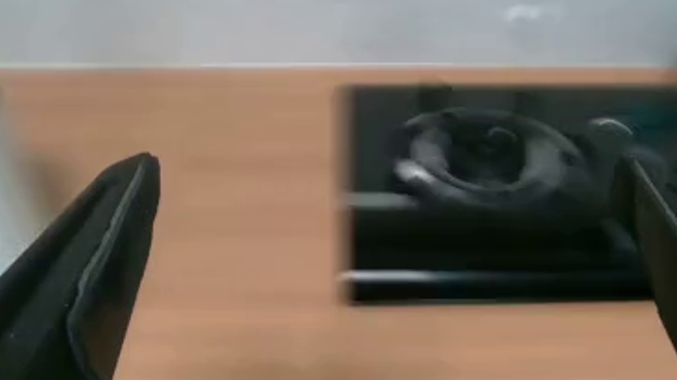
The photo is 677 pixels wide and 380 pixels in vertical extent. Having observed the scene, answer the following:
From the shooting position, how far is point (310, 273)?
0.520 meters

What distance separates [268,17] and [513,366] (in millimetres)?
590

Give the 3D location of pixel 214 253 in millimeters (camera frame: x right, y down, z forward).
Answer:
(-110, 56, 538)

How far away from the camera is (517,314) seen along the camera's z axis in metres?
0.493

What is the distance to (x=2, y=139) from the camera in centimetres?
48.9

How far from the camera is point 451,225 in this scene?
567 mm

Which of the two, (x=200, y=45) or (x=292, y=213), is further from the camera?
(x=200, y=45)

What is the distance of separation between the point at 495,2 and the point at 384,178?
15.24 inches

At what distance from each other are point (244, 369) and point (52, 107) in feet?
1.498

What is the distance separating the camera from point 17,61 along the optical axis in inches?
34.66

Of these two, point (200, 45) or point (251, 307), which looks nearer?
point (251, 307)

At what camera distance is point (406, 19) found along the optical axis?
86.0cm

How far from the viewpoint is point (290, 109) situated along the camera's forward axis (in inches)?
28.19

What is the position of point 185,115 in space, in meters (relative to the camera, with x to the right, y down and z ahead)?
(-0.181, -0.089, 0.717)

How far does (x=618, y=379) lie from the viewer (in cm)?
46.9

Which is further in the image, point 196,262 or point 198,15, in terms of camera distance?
point 198,15

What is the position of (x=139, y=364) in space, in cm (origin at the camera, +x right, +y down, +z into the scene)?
(-15.0, 13.1, 45.5)

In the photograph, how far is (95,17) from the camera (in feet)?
2.760

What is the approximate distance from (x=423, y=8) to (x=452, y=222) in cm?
40.2

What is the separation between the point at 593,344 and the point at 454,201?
0.180 metres

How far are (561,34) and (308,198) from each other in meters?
0.519
